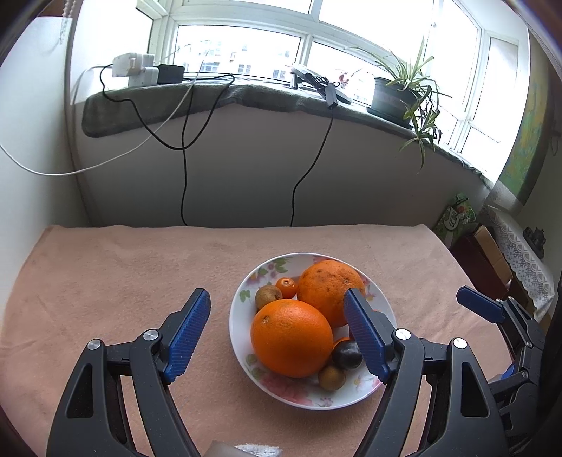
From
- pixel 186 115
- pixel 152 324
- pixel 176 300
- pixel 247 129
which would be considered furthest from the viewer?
pixel 247 129

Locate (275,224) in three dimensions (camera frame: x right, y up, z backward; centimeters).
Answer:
(-0.2, 2.0, -50.8)

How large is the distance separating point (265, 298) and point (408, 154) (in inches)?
20.95

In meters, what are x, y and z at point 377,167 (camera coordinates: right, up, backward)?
(0.250, 0.163, -0.476)

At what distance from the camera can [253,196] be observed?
443 millimetres

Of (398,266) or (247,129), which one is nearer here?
(398,266)

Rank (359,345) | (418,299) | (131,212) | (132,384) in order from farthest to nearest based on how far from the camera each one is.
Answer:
1. (131,212)
2. (418,299)
3. (132,384)
4. (359,345)

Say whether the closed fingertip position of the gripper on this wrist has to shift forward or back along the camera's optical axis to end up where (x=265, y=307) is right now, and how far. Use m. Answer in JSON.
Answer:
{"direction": "forward", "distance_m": 0.034}

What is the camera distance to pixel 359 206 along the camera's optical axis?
547 mm

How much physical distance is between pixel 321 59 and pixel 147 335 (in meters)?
1.32

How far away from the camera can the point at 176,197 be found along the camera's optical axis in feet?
1.31

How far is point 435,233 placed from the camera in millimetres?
752

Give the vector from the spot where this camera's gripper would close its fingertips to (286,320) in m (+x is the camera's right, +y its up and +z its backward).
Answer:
(0.007, -0.028, -0.016)

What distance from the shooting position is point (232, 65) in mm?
864

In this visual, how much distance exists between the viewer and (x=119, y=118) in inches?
10.66

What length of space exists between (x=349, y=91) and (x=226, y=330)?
4.228 ft

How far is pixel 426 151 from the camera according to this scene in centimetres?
47.9

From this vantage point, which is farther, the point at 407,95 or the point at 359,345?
the point at 407,95

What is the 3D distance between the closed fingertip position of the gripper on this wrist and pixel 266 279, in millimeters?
105

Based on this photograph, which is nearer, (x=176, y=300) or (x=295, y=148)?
(x=176, y=300)

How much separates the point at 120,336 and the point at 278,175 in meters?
0.38

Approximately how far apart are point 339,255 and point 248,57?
1.12 m

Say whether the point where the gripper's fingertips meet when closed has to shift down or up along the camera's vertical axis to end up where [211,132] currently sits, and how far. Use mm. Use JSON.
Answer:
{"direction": "up", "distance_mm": 213}

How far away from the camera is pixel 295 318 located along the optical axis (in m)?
0.15

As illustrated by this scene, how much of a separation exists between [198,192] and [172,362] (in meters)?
0.39

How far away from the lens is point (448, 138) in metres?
1.41

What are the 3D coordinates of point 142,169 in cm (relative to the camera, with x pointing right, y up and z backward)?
(-26.0, 12.3, -34.6)
